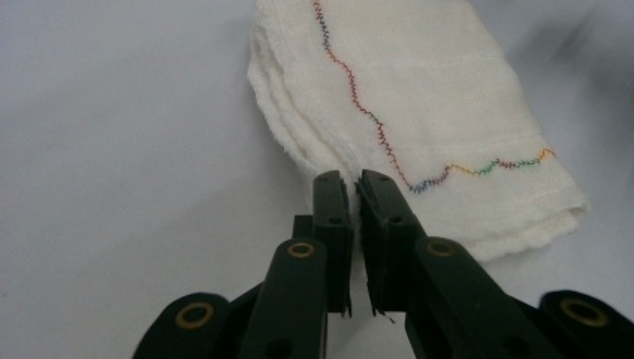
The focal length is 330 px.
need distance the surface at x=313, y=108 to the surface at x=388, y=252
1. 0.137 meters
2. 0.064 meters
2
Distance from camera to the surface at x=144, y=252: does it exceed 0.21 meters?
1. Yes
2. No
2
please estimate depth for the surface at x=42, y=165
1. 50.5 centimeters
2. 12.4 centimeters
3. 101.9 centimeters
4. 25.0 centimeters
2
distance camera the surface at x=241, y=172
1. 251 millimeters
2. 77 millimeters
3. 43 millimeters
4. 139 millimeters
4
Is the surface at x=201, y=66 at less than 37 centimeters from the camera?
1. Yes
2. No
1
